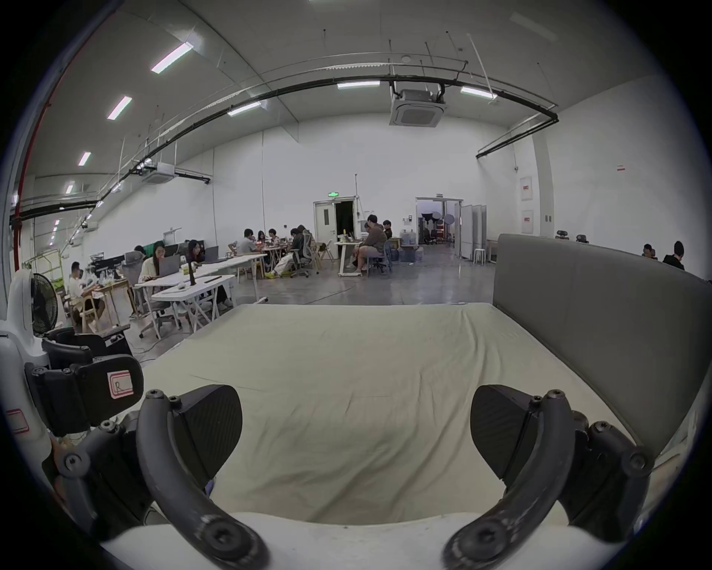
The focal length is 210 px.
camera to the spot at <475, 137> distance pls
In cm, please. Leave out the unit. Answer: 553.9
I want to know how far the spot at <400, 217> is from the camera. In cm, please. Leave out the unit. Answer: 669.8
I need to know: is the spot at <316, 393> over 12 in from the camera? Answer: yes
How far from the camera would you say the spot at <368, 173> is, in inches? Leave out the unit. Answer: 253.5
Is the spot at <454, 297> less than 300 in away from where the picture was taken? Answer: yes
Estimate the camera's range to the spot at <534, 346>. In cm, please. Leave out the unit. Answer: 74.3
